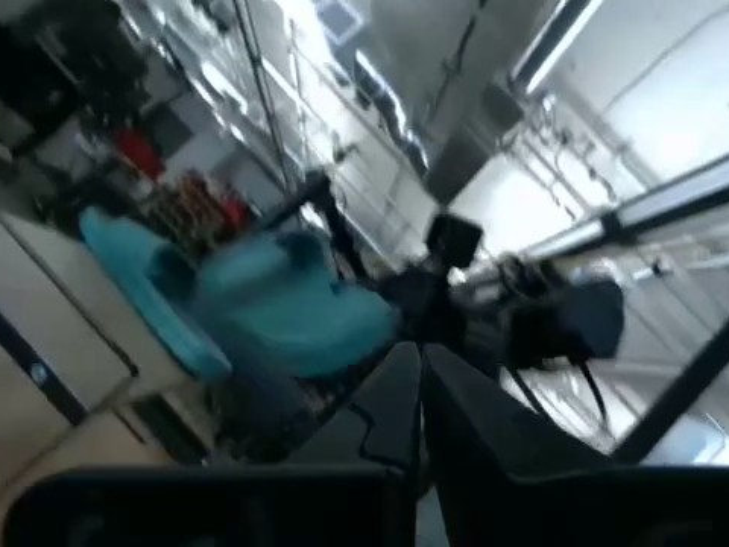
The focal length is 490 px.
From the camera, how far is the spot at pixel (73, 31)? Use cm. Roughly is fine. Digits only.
344

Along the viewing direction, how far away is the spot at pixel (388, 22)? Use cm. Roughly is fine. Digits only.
262

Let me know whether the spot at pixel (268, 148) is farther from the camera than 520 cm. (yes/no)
no

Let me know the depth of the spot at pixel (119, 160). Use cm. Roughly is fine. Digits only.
385

